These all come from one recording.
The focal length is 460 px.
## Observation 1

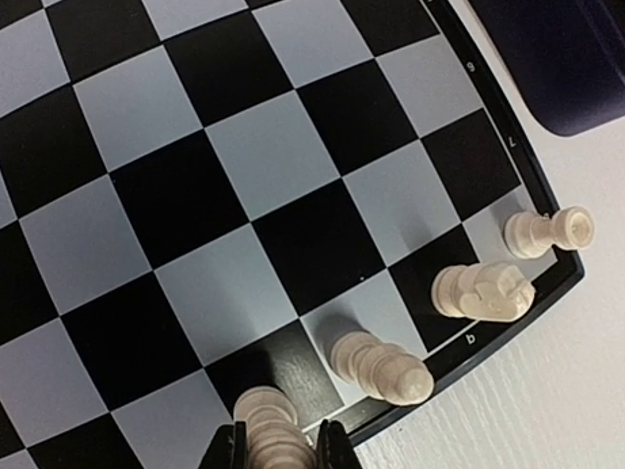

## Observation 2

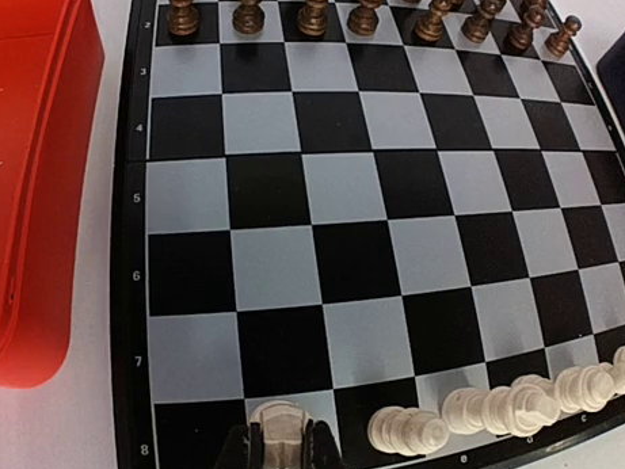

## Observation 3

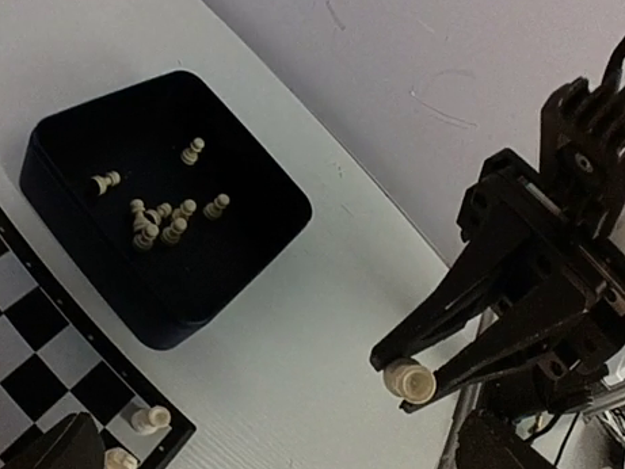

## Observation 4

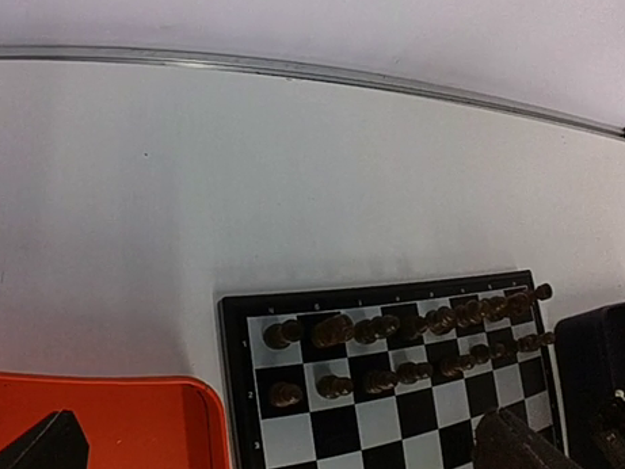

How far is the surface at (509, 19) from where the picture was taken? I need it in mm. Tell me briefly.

Around 391 mm.

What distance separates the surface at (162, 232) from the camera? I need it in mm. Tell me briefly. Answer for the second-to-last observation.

Depth: 360 mm.

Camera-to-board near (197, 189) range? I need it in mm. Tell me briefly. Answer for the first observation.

Looks like 131 mm.

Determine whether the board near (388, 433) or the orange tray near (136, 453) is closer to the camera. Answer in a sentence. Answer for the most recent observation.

It's the orange tray.

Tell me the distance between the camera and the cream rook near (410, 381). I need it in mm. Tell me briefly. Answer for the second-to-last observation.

Approximately 156 mm.

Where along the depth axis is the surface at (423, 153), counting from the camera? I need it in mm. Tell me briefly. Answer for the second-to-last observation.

Roughly 596 mm.

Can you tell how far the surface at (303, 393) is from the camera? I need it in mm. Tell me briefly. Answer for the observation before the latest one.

Depth: 377 mm.

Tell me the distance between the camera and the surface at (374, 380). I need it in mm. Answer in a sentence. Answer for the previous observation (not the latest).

I'd say 437 mm.

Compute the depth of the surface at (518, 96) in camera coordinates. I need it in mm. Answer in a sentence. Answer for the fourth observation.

I'd estimate 531 mm.

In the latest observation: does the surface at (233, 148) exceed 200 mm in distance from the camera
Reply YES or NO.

YES

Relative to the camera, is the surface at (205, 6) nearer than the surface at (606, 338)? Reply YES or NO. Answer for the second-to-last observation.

NO

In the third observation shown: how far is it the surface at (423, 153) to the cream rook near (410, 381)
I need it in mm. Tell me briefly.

Best guess: 481 mm.

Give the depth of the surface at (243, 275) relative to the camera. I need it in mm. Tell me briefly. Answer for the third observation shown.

Approximately 397 mm.

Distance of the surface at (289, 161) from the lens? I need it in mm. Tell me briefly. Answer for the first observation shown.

Somewhere near 138 mm.

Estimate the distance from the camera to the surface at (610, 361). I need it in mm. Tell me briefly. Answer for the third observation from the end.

183 mm, roughly.

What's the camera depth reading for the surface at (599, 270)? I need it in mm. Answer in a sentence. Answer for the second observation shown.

The surface at (599, 270) sits about 199 mm away.

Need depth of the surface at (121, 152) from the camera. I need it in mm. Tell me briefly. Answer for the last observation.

303 mm or so.

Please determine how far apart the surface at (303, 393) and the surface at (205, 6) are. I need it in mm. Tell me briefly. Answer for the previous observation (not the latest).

Estimated: 523 mm.

